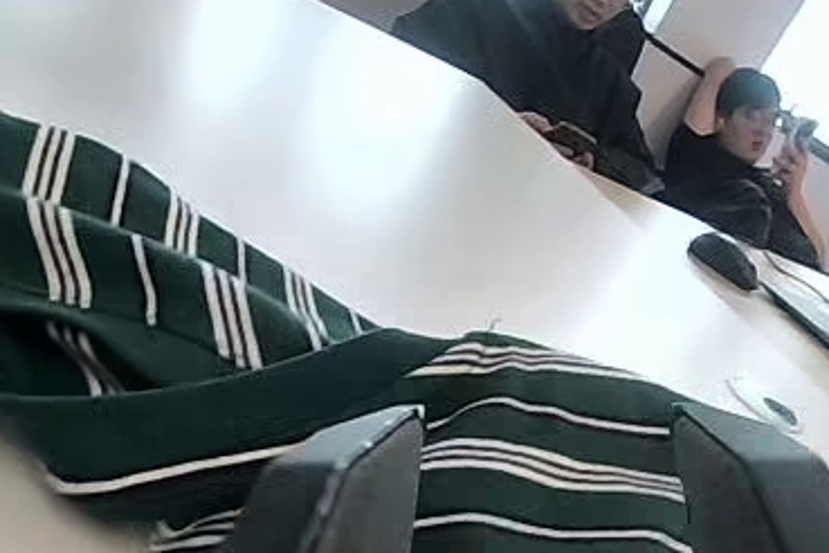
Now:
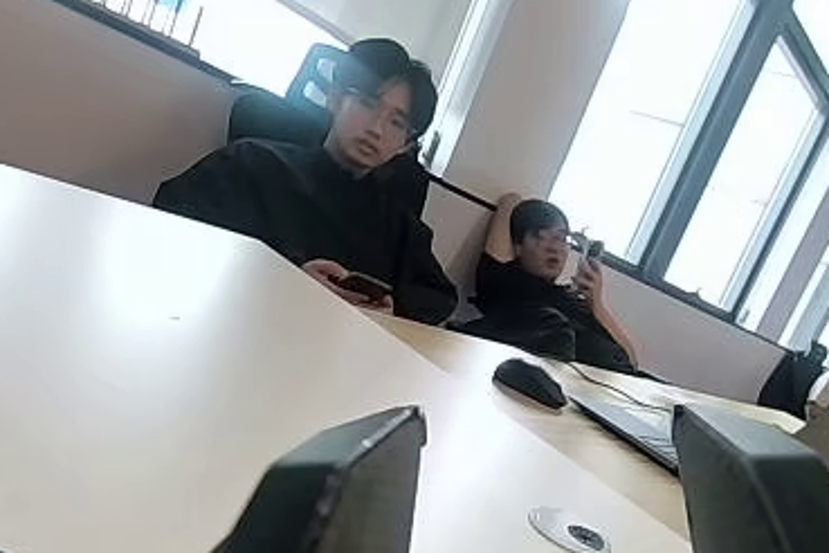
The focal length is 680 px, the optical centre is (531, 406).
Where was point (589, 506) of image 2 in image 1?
[783, 385]
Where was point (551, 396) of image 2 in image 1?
[744, 277]
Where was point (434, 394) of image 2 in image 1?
[632, 255]
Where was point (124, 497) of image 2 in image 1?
[391, 286]
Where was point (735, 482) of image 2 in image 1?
on the gripper
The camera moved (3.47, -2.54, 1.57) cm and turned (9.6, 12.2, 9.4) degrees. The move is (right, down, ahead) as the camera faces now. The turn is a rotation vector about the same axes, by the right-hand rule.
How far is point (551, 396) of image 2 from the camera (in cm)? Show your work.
Match in image 1: (744, 277)
Lens distortion: small
With the camera's turn undone = (744, 277) rotated by (-9.6, -12.2, -9.4) degrees = (577, 376)
Disparity in x = 577 − 551 = 26 px
Pixels from centre = 577 − 531 = 46 px
Depth = (focal length × move right − pixels from centre × move ahead) ÷ disparity = (680 × 3.47 − 46 × 1.57) ÷ 26 = (2359.6 − 72.22) ÷ 26 = 2287.38 ÷ 26 = 88.0 cm
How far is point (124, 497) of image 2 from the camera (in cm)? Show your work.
Match in image 1: (391, 286)
Lens distortion: small
With the camera's turn undone = (391, 286) rotated by (-9.6, -12.2, -9.4) degrees = (224, 435)
Disparity in x = 224 − 124 = 100 px
Pixels from centre = 224 − 531 = -307 px
Depth = (focal length × move right − pixels from centre × move ahead) ÷ disparity = (680 × 3.47 − (-307) × 1.57) ÷ 100 = (2359.6 − (-481.99)) ÷ 100 = 2841.59 ÷ 100 = 28.4 cm
